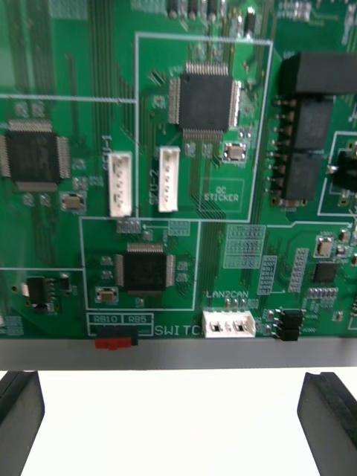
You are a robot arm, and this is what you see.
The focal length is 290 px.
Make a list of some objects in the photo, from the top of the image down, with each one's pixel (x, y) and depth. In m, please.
black microchip: [172, 5], 0.051 m
black microchip: [212, 7], 0.051 m
black microchip: [193, 7], 0.051 m
black microchip: [249, 27], 0.052 m
black microchip: [330, 73], 0.049 m
black microchip: [204, 100], 0.056 m
black microchip: [312, 116], 0.054 m
white connector: [169, 157], 0.058 m
black microchip: [33, 157], 0.058 m
white connector: [119, 163], 0.058 m
green circuit board: [174, 169], 0.059 m
black microchip: [300, 182], 0.059 m
black microchip: [143, 271], 0.068 m
black microchip: [324, 272], 0.071 m
black microchip: [36, 285], 0.068 m
black microchip: [65, 285], 0.068 m
black microchip: [292, 318], 0.073 m
white connector: [215, 324], 0.073 m
black microchip: [284, 334], 0.074 m

